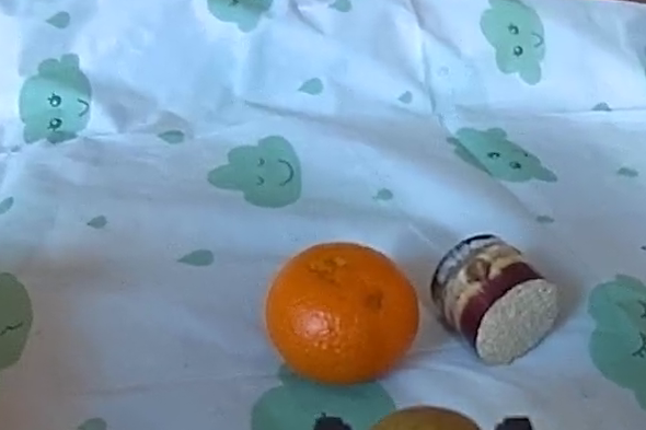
Please say whether the small snack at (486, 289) is narrow enough for gripper fingers that open to 60 mm.

Yep

Tell me which way the small snack should move sideways to be centred in the frame.

Left

